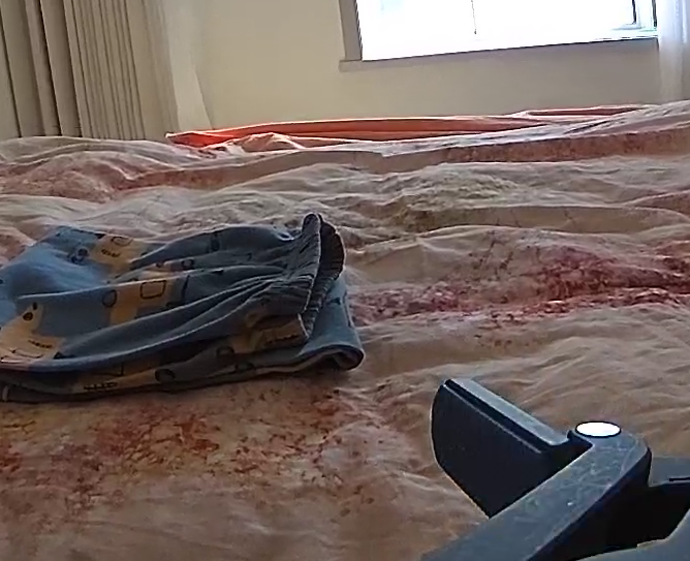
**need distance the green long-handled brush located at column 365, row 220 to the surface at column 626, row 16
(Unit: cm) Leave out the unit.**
Not in view

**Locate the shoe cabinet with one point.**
No shoe cabinet visible

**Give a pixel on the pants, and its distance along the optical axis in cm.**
column 143, row 314, 42.1 cm

